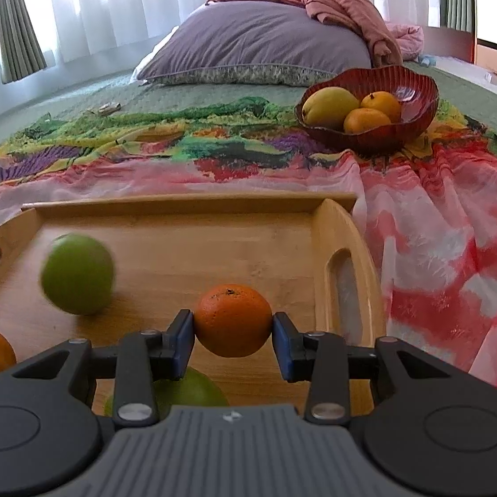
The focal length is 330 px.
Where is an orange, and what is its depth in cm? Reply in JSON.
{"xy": [231, 318], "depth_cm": 12.5}
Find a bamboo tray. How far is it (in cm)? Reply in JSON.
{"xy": [277, 244], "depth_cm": 27.3}
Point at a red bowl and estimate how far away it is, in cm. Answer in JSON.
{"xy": [415, 91], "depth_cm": 40.3}
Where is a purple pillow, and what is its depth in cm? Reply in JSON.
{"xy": [233, 41], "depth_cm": 77.6}
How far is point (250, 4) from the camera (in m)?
0.816
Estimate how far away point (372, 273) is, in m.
0.190
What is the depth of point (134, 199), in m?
0.326
